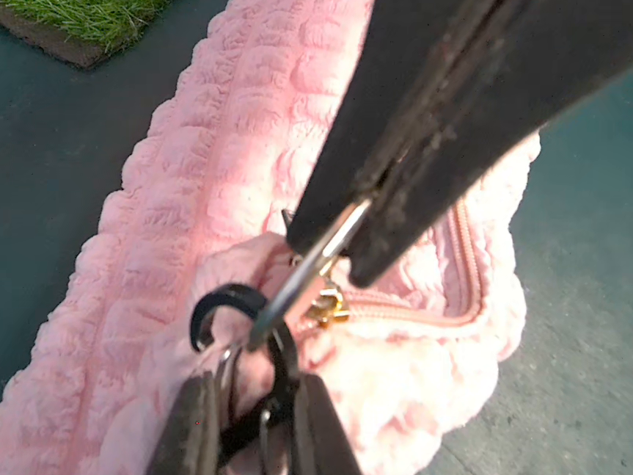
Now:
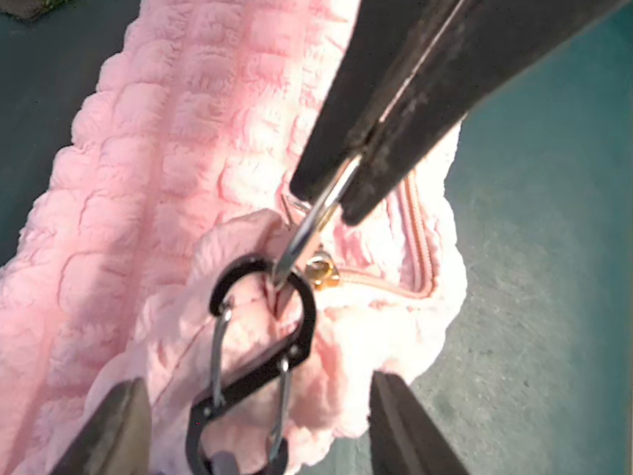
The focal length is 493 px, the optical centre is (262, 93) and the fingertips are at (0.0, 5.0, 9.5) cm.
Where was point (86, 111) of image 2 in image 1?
[136, 156]
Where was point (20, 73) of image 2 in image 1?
[77, 119]
